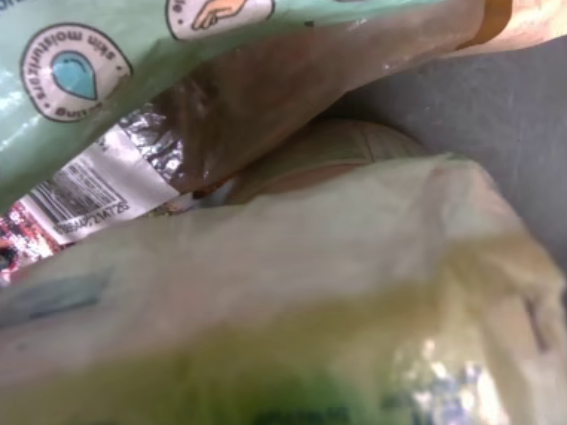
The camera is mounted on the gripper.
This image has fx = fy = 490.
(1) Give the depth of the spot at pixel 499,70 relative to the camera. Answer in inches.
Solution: 4.9 in
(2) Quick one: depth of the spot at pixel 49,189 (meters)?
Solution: 0.112 m
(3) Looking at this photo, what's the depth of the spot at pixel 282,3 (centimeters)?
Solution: 6.1 cm
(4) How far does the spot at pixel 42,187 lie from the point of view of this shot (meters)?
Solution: 0.113 m
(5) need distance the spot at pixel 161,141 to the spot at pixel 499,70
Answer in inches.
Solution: 3.5 in
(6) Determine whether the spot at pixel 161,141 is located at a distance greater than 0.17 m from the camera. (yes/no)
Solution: no
